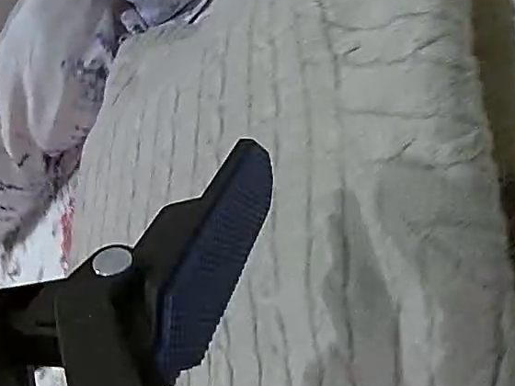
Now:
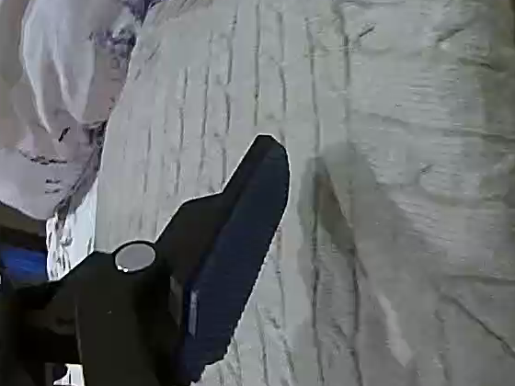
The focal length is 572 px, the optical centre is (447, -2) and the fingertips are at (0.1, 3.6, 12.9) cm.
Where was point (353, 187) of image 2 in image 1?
[338, 168]
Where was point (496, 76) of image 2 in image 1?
[462, 75]
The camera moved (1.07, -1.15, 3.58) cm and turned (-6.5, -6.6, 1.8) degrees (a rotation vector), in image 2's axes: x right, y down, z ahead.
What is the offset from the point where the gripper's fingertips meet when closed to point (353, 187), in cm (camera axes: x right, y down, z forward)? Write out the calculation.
Match in image 1: (338, 168)
Lens distortion: small
Without the rotation = (338, 168) rotated by (6.5, 6.6, -1.8) degrees = (411, 100)
Parallax in y = 100 − 187 = -87 px
Pixels from centre = 100 − (-2) = 102 px
Depth = (focal length × move down − pixels from centre × move ahead) ÷ parallax = (572 × (-1.15) − 102 × 3.58) ÷ (-87) = (-657.8 − 365.16) ÷ (-87) = -1022.96 ÷ (-87) = 11.8 cm
Right of the camera ≈ -2.0 cm
Down from the camera ≈ 4.1 cm
From the fingertips = (right, down, depth) − fingertips = (-2.0, 4.1, 11.8) − (0.1, 3.6, 12.9) = (-2.1, 0.5, -1.1) cm
Between the fingers? maybe
